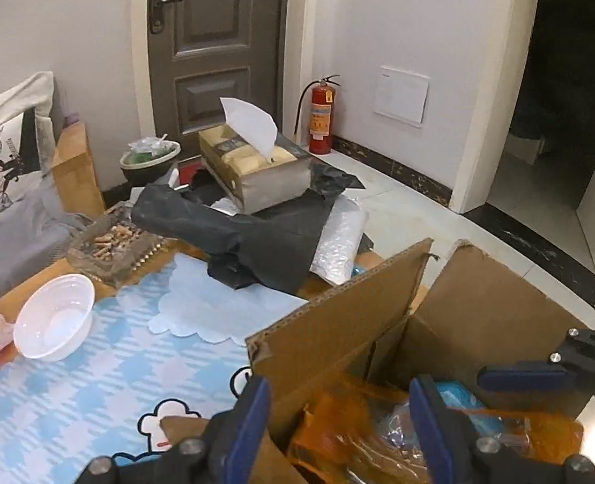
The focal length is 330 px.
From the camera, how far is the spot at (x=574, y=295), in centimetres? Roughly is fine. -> 103 centimetres
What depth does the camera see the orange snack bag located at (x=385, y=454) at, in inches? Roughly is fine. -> 6 inches
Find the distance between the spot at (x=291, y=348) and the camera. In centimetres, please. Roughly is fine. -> 15 centimetres
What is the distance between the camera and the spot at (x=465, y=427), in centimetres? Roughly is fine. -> 7 centimetres
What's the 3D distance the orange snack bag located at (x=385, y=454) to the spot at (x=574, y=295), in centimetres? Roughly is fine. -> 143 centimetres
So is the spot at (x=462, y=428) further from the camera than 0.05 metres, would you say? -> Yes
